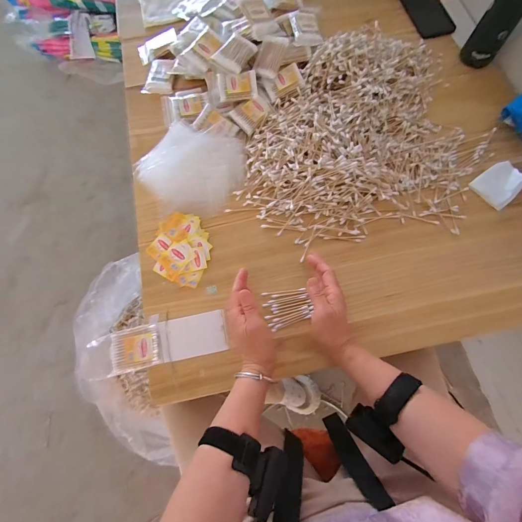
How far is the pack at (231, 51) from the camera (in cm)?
57.6
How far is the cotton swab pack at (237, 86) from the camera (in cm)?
57.6
